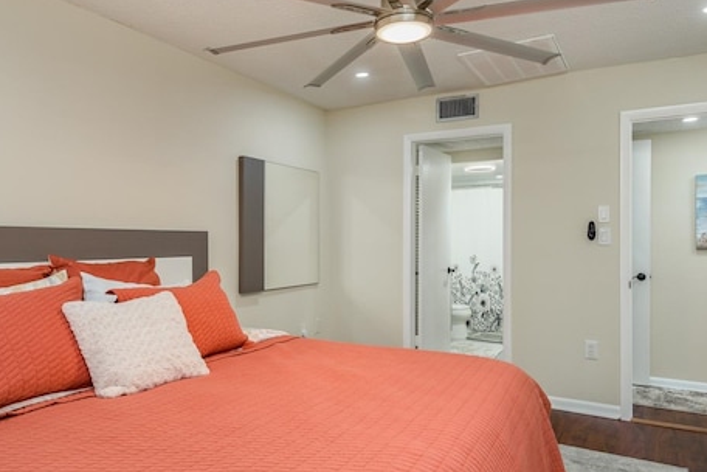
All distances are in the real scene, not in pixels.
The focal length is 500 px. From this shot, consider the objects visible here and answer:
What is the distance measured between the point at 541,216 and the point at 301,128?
2.09 metres

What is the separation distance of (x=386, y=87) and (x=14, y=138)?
8.46 feet

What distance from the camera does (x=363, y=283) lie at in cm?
448

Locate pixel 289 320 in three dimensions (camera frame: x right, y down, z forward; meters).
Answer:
(-0.53, 0.69, 4.07)

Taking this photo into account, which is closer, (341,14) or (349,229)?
(341,14)

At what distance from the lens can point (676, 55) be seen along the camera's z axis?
10.7 ft

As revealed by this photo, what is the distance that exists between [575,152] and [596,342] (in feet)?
4.44

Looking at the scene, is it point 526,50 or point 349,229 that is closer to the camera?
point 526,50

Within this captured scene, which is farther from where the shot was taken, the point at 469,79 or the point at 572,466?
the point at 469,79

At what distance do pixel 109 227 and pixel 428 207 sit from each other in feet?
9.07

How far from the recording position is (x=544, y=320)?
12.2 ft

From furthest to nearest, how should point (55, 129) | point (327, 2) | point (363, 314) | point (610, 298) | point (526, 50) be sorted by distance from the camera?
point (363, 314) → point (610, 298) → point (55, 129) → point (526, 50) → point (327, 2)

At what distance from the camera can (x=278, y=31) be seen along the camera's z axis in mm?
2841

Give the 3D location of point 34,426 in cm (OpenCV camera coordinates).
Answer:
(-93, 55, 142)

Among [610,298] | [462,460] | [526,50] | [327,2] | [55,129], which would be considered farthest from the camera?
[610,298]

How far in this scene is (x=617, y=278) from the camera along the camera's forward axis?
3494mm

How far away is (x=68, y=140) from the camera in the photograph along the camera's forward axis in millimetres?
2507

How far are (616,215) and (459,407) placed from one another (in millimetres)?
2485

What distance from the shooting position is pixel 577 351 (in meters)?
3.62

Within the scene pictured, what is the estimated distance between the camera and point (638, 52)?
10.5ft

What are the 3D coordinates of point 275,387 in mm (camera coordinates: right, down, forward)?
(-289, 556, 1822)

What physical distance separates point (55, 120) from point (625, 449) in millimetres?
3632

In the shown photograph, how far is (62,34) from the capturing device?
247 cm
